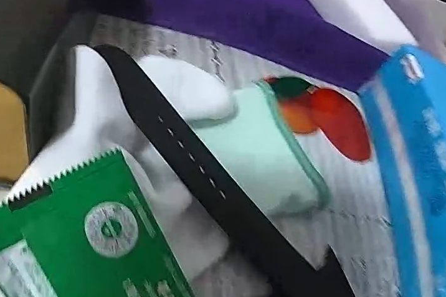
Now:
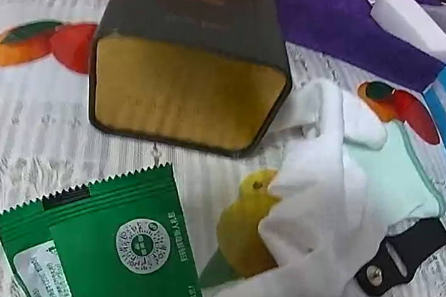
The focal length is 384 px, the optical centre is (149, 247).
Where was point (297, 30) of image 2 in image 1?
[177, 13]
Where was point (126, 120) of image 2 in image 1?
out of view
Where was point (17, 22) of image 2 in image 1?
out of view
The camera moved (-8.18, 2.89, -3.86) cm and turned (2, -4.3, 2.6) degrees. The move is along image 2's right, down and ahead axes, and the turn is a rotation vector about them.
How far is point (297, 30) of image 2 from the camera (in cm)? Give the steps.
Same point in image 1: (177, 13)
Lens distortion: too large to triangulate
Depth by eye ≈ 22.1 cm
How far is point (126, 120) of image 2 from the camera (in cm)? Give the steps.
Same point in image 1: out of view, so can't triangulate
Depth by eye ≈ 16.9 cm
